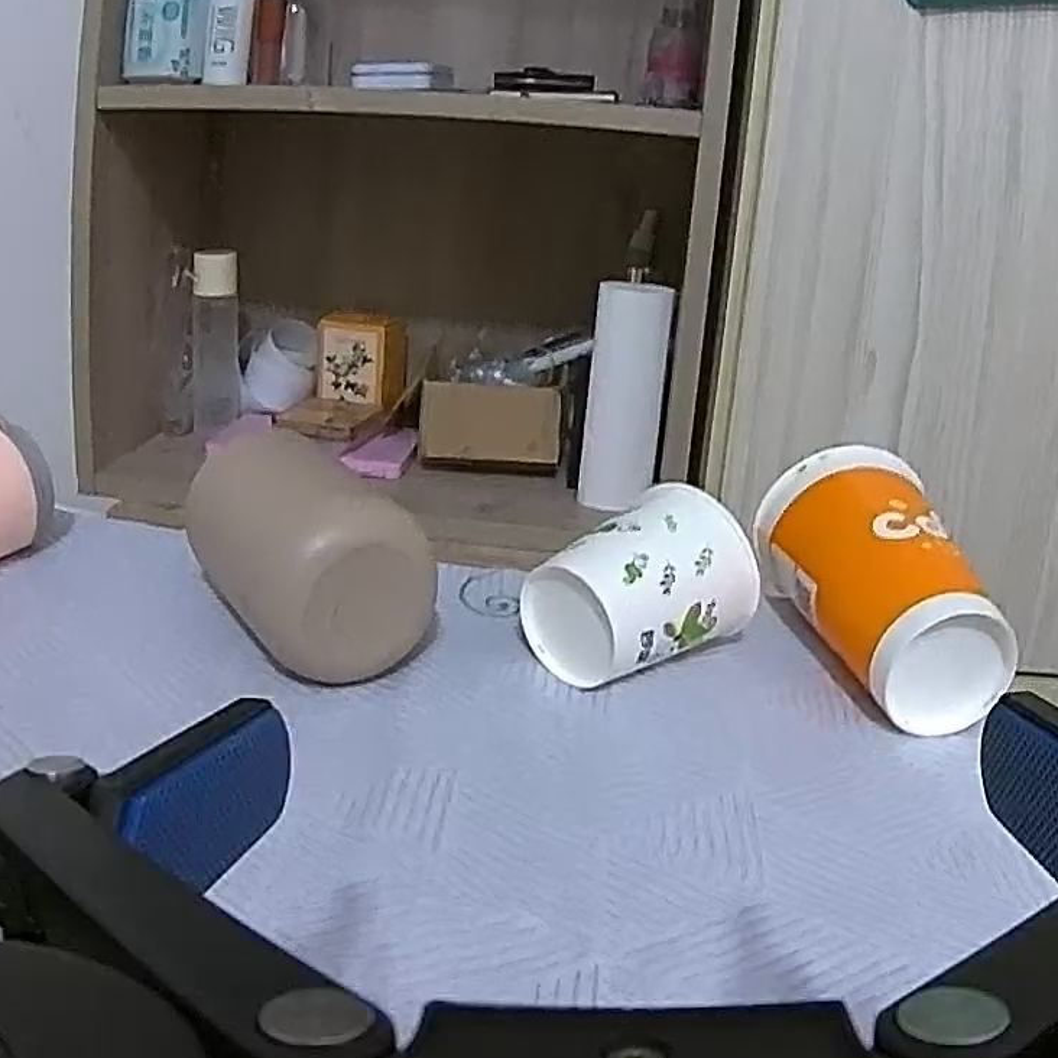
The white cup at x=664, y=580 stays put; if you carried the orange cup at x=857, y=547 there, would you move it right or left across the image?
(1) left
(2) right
1
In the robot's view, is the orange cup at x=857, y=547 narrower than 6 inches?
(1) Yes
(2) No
1
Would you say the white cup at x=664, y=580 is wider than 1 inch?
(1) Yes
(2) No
1
